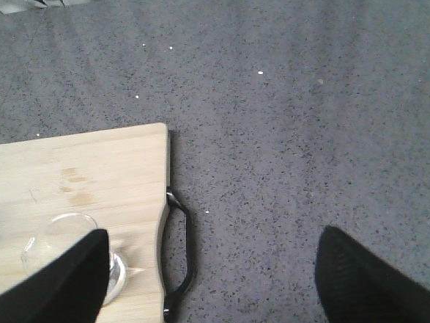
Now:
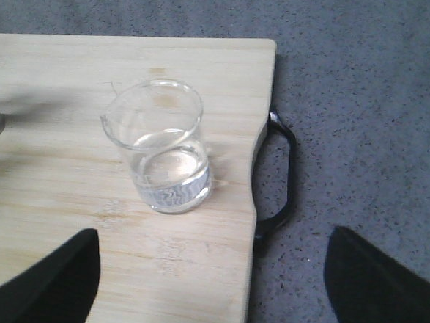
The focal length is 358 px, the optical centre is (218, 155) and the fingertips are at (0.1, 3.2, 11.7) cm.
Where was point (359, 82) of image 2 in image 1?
[236, 147]
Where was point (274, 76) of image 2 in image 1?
[169, 155]
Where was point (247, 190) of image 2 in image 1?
[155, 272]
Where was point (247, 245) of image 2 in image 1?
[159, 321]
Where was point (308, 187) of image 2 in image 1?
[204, 252]
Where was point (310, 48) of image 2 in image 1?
[197, 120]
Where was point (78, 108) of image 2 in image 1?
[3, 223]
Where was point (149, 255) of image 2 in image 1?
out of view
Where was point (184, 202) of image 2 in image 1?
[106, 297]
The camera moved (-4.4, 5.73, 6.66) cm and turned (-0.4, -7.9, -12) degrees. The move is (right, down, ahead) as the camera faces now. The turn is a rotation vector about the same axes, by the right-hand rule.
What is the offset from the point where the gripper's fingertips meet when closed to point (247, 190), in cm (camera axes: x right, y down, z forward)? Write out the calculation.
In image 1: (155, 272)
Lens distortion: small
Corrected for the turn = (155, 272) rotated by (0.4, 7.9, 12) degrees = (183, 257)
Shift in y = 257 − 190 = 67 px
Pixels from centre = 257 − 155 = 102 px
Depth = (focal length × move down − pixels from centre × move ahead) / shift = (358 × 5.73 − 102 × 6.66) / 67 = (2051.34 − 679.32) / 67 = 1372.02 / 67 = 20.5 cm
Right of the camera = (x − centre x) × depth / focal length = (247 − 218) × 20.5 / 358 = 1.7 cm
Down from the camera = (y − centre y) × depth / focal length = (190 − 155) × 20.5 / 358 = 2.0 cm
From the fingertips = (right, down, depth) − fingertips = (1.7, 2.0, 20.5) − (0.1, 3.2, 11.7) = (1.6, -1.2, 8.8) cm
Would the fingertips close on that exact spot? no
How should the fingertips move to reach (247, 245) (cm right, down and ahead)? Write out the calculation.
In image 1: (159, 321)
Lens distortion: small
Corrected for the turn = (159, 321) rotated by (0.4, 7.9, 12) degrees = (177, 304)
Shift in x = 177 − 247 = -70 px
Pixels from centre = 177 − 218 = -41 px
Depth = (focal length × move right − pixels from centre × move ahead) / shift = (358 × (-4.4) − (-41) × 6.66) / (-70) = (-1575.2 − (-273.06)) / (-70) = -1302.14 / (-70) = 18.6 cm
Right of the camera = (x − centre x) × depth / focal length = (247 − 218) × 18.6 / 358 = 1.5 cm
Down from the camera = (y − centre y) × depth / focal length = (245 − 155) × 18.6 / 358 = 4.7 cm
From the fingertips = (right, down, depth) − fingertips = (1.5, 4.7, 18.6) − (0.1, 3.2, 11.7) = (1.4, 1.5, 6.9) cm
Would the fingertips close on that exact spot? no
